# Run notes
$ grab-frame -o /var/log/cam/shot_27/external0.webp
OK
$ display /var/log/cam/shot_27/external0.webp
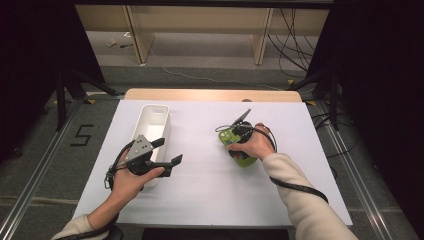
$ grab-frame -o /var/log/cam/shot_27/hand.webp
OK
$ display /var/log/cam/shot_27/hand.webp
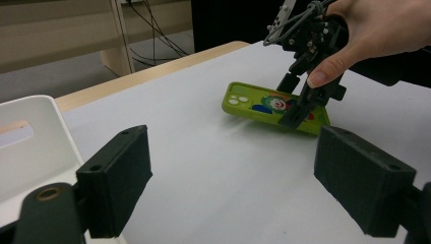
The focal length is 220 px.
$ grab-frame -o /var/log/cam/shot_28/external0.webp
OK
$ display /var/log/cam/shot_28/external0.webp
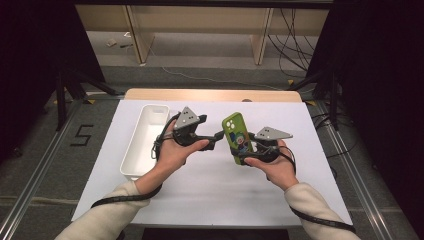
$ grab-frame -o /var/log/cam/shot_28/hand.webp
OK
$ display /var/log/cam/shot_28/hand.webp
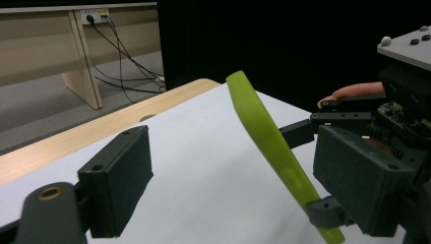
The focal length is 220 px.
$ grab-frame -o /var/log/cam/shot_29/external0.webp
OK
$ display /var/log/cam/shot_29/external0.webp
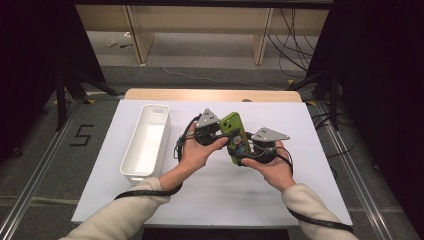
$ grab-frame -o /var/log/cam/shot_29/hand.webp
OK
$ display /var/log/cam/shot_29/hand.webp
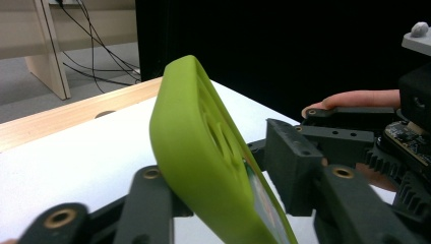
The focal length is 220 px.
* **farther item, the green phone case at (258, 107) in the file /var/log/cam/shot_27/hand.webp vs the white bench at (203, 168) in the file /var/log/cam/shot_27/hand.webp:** The green phone case.
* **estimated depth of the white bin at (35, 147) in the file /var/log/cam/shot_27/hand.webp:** 24 cm.
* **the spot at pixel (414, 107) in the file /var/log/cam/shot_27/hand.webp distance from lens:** 39 cm.
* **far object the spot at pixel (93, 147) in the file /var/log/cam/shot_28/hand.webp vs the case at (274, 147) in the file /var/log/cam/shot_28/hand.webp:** The spot at pixel (93, 147) in the file /var/log/cam/shot_28/hand.webp.
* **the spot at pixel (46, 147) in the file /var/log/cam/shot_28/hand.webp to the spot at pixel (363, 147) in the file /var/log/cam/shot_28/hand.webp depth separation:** 30 cm.
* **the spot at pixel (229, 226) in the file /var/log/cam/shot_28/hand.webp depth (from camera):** 26 cm.
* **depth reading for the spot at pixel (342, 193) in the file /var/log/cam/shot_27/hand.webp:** 8 cm.
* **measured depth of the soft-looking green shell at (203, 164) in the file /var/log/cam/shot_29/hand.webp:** 6 cm.
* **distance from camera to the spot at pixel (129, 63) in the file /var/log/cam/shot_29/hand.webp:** 202 cm.
